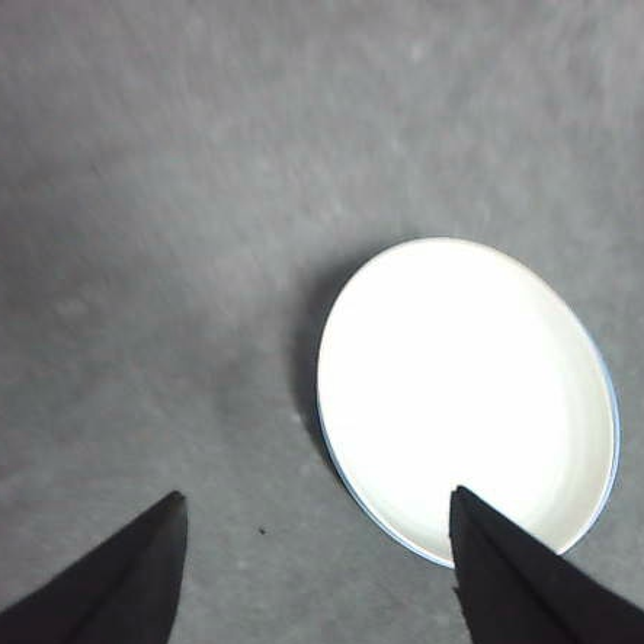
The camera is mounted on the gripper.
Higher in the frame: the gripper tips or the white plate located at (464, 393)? the white plate located at (464, 393)
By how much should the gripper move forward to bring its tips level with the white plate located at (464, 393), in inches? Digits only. 11.5
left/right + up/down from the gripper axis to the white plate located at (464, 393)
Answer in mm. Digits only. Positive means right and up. +94, -108
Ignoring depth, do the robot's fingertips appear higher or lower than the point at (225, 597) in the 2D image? higher
